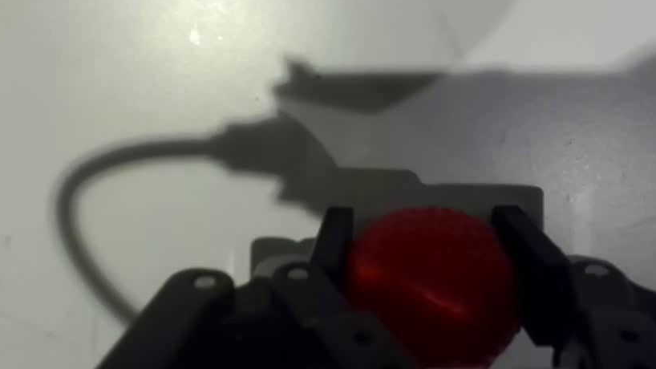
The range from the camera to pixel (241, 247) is 175 millimeters.
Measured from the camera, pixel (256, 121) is 167 millimeters away.
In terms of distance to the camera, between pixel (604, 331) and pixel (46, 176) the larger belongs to pixel (46, 176).
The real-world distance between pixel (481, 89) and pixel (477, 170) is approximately 23 millimeters.
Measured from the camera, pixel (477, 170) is 170 millimeters away.
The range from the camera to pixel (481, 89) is 165 millimeters.
